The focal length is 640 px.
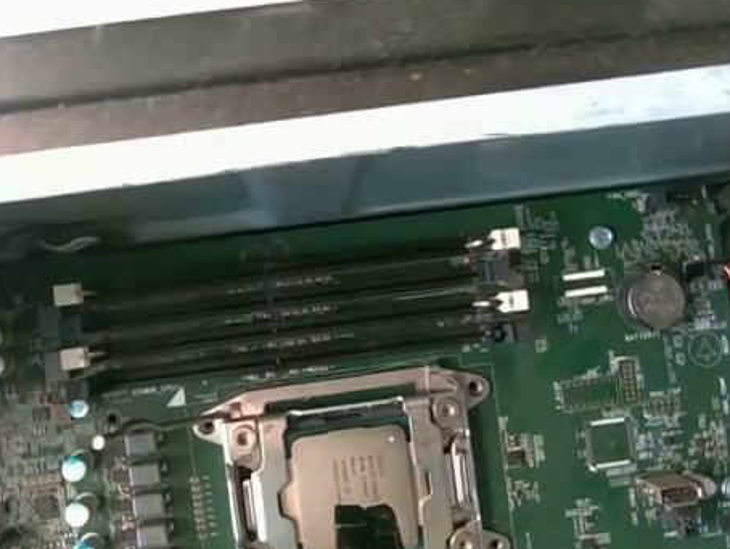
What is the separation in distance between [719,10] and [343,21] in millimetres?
45

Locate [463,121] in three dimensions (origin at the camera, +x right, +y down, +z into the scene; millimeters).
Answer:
(12, -18, 76)

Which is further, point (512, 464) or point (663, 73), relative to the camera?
point (512, 464)

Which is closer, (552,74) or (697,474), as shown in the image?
(552,74)

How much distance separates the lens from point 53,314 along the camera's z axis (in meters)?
0.21

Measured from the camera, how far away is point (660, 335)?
0.23m

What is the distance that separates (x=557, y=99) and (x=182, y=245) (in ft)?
0.53

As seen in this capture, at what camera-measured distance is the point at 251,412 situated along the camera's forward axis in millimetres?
214

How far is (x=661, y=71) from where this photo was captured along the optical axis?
3.06 inches

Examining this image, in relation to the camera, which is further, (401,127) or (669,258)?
(669,258)

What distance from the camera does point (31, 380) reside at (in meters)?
0.21

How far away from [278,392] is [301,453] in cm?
2.2

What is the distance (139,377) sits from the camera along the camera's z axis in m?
0.21

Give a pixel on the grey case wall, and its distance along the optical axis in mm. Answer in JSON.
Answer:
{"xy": [298, 148], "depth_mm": 74}

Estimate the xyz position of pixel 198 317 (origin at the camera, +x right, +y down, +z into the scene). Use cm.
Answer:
(-5.7, 1.5, 21.5)

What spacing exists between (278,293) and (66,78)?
151 millimetres

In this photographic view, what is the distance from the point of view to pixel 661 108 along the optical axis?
0.256 feet

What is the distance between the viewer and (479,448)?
22.4 centimetres
